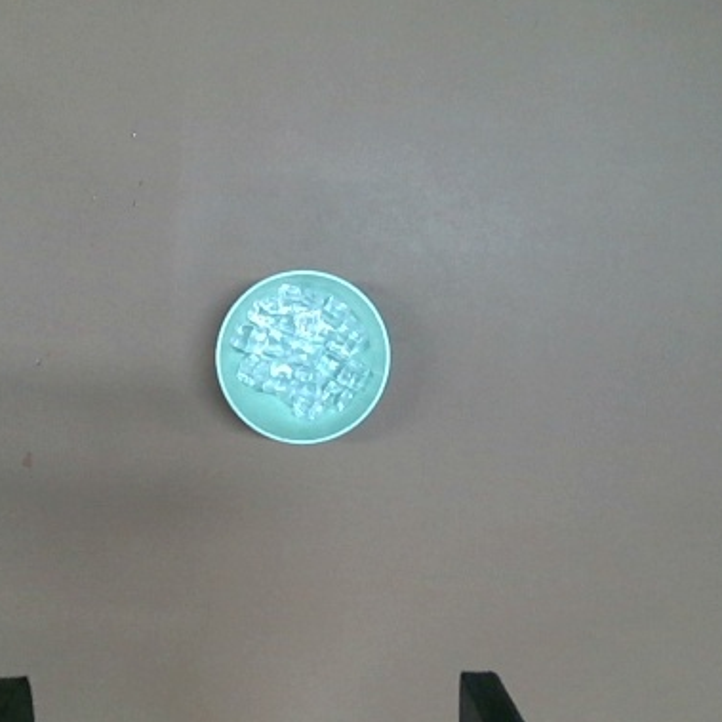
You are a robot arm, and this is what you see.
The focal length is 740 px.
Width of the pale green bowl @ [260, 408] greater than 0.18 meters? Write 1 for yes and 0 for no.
0
